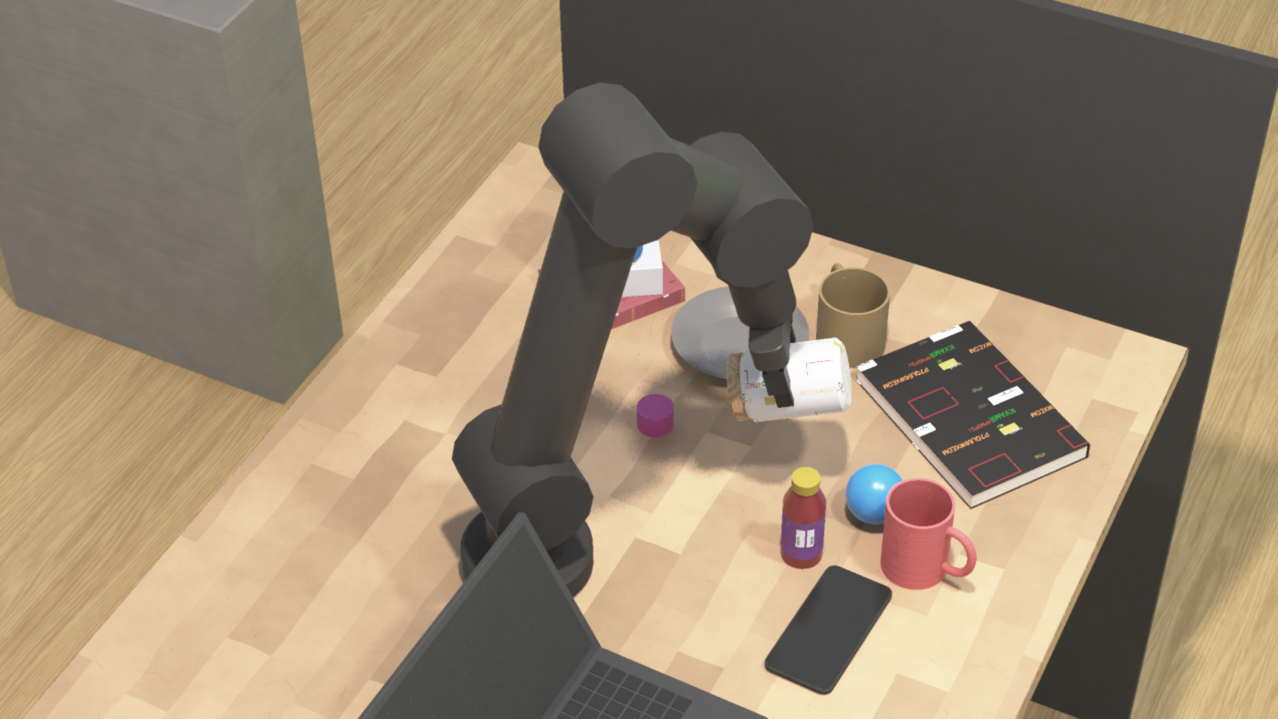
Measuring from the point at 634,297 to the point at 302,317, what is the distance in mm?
1334

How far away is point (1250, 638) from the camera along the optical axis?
351.6 cm

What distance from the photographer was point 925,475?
2496 mm

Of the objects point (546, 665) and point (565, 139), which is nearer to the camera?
point (565, 139)

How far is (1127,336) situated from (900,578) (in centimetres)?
49.6

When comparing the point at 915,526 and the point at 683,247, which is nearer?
the point at 915,526

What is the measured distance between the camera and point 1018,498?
246.9 centimetres

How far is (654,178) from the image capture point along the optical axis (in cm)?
204.0

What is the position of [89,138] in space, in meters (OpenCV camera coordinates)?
(-0.913, -0.368, 3.680)

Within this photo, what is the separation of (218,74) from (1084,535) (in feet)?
5.386

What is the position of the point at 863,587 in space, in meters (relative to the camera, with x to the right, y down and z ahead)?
(0.240, 0.244, 2.368)

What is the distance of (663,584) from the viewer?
2385 mm

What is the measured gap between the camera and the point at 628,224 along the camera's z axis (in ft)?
6.765

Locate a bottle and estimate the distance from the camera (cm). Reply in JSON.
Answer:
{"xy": [803, 520], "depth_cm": 234.4}

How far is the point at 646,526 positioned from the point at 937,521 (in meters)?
0.319

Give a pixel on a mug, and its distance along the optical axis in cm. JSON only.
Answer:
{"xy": [921, 536], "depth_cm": 231.5}

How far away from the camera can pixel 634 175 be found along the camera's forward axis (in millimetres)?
2026

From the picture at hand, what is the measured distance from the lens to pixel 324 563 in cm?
241.2

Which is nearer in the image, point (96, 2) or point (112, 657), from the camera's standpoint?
point (112, 657)
